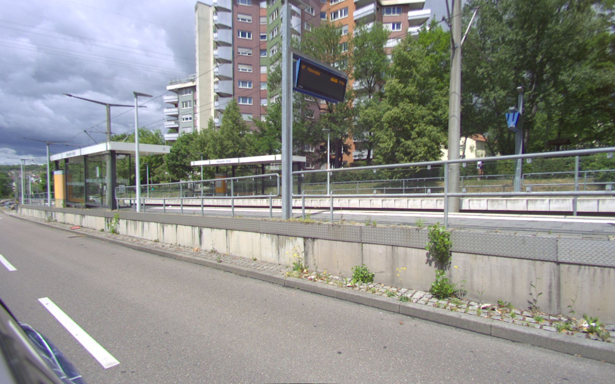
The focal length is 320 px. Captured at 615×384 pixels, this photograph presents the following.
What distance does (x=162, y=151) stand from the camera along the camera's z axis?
1359cm

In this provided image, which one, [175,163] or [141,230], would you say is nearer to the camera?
[141,230]

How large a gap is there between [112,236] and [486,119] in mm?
27853

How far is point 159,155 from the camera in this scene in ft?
46.6

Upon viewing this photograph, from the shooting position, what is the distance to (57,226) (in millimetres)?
16971

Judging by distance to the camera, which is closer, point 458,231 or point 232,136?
point 458,231

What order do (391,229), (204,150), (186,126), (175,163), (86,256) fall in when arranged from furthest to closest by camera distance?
(186,126)
(175,163)
(204,150)
(86,256)
(391,229)

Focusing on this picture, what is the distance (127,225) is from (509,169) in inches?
1022

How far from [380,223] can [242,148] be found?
1445 inches

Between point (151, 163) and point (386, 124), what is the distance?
64.5m

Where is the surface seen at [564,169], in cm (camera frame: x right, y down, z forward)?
(1859, -151, 2270)

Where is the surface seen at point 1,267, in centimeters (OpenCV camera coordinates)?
(-682, 167, 722)

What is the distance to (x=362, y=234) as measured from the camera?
4.88 m

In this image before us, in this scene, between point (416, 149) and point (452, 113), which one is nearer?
point (452, 113)

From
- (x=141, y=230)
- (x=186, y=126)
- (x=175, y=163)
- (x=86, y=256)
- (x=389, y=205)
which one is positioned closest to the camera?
(x=86, y=256)

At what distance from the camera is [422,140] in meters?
21.9

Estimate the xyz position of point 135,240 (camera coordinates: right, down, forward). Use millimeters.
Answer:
(-5477, 1573, 10441)

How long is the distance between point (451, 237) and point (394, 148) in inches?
765

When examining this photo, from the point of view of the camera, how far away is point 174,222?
8.87 metres

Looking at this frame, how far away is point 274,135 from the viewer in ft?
141

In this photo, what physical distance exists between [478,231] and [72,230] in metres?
16.4

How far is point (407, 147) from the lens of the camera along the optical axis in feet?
73.7

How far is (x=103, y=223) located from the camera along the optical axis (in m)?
12.9
